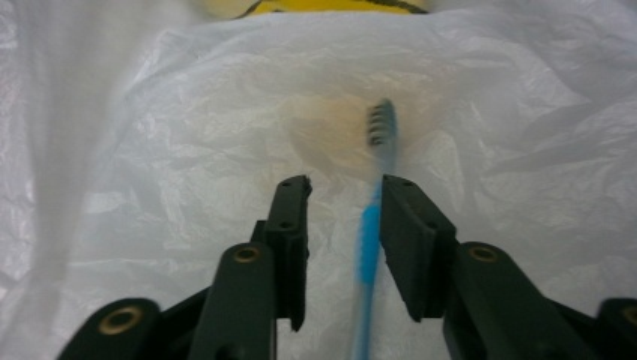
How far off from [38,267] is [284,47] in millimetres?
220

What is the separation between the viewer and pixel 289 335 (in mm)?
151

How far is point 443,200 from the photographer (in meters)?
0.17

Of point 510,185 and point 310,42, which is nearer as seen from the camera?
point 510,185

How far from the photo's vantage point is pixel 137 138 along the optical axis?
0.23 meters

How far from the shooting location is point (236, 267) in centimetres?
6.9

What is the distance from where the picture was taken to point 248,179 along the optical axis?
19.6 centimetres

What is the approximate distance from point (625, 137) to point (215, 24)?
0.31m

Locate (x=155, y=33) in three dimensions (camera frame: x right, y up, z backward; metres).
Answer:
(-0.158, 0.143, -0.314)

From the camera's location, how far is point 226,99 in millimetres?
236

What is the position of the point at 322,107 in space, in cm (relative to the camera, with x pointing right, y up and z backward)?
(0.3, 4.9, -21.9)

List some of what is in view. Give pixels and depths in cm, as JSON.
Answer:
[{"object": "blue toothbrush", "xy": [370, 231], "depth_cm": 17.0}]

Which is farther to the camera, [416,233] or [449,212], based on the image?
[449,212]

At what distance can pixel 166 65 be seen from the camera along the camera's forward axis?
27.2 centimetres

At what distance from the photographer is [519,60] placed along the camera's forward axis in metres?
0.22

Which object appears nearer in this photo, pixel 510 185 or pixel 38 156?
pixel 510 185

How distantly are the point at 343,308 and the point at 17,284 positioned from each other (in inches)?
7.50

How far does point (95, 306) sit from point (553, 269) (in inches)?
9.01
